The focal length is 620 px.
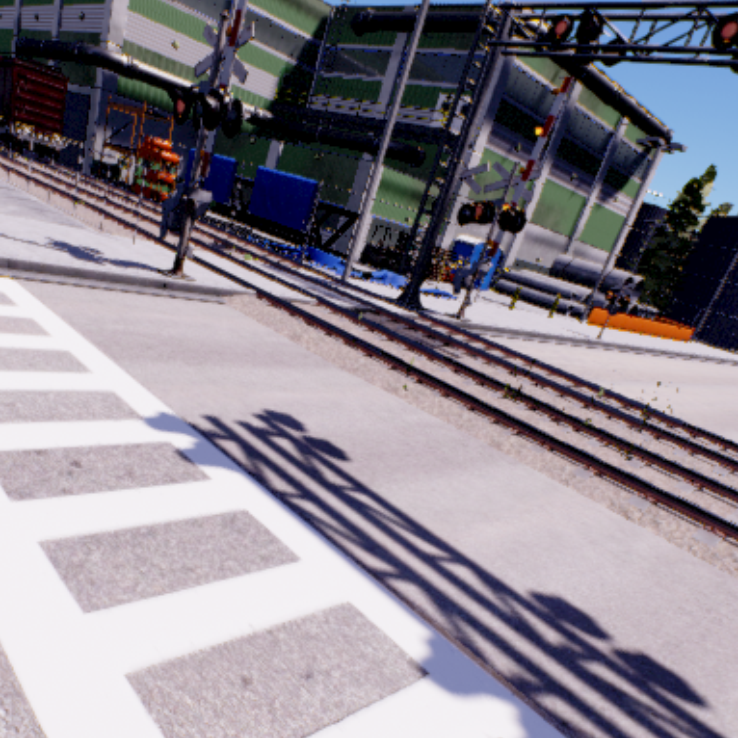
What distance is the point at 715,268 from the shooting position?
2838 inches

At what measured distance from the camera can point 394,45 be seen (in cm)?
4486

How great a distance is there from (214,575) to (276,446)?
2.85 meters

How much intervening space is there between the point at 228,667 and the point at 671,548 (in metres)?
6.40

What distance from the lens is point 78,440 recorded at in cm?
567

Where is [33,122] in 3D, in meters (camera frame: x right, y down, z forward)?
(-19.80, -14.29, 36.65)

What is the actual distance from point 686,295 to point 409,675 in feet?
259

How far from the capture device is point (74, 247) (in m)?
13.9

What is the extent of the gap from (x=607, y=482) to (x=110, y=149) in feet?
121

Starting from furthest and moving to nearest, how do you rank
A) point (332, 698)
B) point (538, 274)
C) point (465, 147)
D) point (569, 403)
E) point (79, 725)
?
point (538, 274)
point (465, 147)
point (569, 403)
point (332, 698)
point (79, 725)

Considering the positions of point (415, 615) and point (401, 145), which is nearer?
point (415, 615)

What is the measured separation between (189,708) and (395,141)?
138 feet

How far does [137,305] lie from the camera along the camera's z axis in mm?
11639

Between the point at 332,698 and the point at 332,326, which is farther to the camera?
the point at 332,326

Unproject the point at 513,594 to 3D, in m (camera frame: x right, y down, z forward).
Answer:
(1.29, 2.05, 5.50)

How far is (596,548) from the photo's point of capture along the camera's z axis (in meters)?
7.16

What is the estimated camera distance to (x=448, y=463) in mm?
8393

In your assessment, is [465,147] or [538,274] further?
[538,274]

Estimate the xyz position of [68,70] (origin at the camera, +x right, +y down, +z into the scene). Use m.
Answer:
(-20.23, -19.63, 42.44)

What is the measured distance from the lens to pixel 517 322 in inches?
1095

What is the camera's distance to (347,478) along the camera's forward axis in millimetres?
6831

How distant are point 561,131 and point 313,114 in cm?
1679

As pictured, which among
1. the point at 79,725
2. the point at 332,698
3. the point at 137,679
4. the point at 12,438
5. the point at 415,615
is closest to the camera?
the point at 79,725
